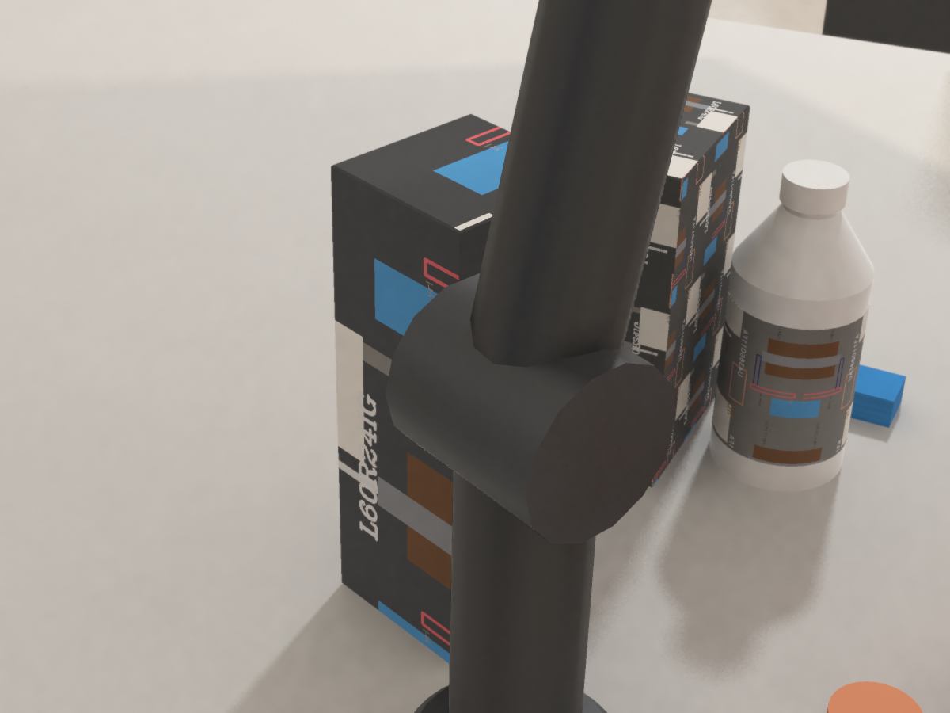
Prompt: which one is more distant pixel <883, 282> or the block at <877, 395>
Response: pixel <883, 282>

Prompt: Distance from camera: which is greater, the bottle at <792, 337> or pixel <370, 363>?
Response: bottle at <792, 337>

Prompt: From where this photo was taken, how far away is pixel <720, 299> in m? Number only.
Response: 0.834

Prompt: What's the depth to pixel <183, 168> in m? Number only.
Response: 1.093

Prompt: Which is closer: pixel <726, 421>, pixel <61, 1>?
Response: pixel <726, 421>

